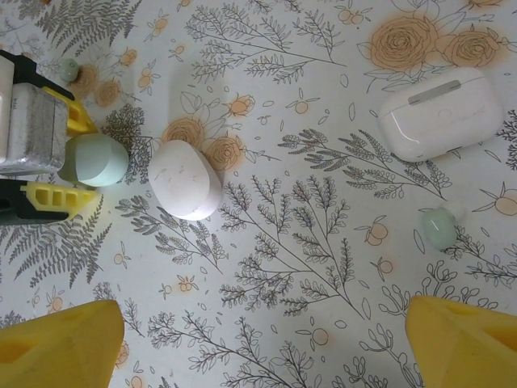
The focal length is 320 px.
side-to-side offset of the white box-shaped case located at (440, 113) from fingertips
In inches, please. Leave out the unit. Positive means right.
+3.8
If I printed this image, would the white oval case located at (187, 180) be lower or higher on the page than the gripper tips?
higher
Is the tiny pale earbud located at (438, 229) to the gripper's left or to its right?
right
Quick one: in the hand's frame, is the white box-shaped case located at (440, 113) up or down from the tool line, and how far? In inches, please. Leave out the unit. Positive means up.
+1.6
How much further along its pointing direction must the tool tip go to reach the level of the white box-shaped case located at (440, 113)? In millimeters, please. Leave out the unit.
101
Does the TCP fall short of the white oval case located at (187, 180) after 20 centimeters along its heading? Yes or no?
no
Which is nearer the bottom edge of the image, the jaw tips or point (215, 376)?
point (215, 376)
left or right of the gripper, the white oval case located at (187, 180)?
left
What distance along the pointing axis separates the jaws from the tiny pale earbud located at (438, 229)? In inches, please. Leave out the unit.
3.0
